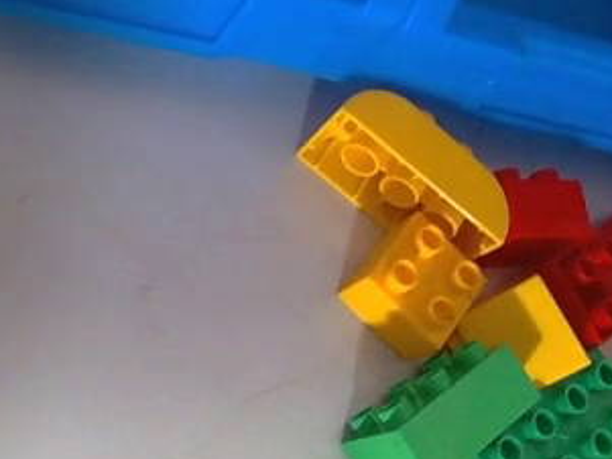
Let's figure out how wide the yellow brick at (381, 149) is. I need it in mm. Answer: 35 millimetres
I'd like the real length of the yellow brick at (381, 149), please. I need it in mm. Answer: 63 millimetres
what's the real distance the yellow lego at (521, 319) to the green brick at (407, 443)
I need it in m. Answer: 0.063 metres
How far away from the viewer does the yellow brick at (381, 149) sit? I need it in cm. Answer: 23.7 centimetres
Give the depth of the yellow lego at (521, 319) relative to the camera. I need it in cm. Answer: 24.2 centimetres
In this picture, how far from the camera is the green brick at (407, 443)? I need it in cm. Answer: 21.0 centimetres
